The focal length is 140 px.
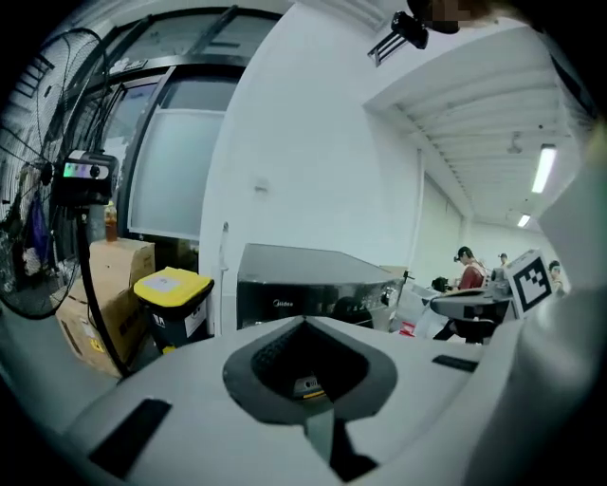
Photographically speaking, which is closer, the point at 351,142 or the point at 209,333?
the point at 209,333

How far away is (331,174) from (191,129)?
1.384 meters

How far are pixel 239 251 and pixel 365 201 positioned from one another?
116.5 cm

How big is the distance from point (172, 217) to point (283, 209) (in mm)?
1037

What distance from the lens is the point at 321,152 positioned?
1028 mm

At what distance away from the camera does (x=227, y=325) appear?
0.836 metres

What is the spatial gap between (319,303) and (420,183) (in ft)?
7.276

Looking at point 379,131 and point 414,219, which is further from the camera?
point 414,219

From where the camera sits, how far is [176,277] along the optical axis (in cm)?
72.3

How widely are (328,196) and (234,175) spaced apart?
721 mm

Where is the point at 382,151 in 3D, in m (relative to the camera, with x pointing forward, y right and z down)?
(1.240, 0.854, -0.995)

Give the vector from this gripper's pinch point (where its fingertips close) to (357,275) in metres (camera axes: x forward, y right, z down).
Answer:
(0.324, 0.167, 0.044)

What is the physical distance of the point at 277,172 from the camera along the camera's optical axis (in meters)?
0.954

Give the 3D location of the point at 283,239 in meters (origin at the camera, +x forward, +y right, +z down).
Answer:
(1.046, -0.139, -0.040)

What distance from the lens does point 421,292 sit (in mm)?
1412

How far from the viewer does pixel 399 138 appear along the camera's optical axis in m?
1.321

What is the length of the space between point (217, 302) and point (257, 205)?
0.671 meters

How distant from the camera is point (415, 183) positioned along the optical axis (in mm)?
1528

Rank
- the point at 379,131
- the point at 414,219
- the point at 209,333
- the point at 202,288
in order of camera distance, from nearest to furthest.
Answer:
1. the point at 202,288
2. the point at 209,333
3. the point at 379,131
4. the point at 414,219

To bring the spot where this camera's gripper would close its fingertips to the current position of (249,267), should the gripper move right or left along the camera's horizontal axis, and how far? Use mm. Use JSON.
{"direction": "left", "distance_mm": 149}

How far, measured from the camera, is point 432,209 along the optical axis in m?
1.986

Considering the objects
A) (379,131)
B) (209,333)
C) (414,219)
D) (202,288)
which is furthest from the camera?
(414,219)

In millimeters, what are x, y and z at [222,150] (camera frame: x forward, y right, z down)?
(796, -541, -646)

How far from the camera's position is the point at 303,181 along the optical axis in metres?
1.028

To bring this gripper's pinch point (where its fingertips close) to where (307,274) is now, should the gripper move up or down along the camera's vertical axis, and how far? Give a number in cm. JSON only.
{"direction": "down", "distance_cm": 2.7}

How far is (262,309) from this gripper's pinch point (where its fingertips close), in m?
0.235

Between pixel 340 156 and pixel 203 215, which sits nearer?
pixel 203 215
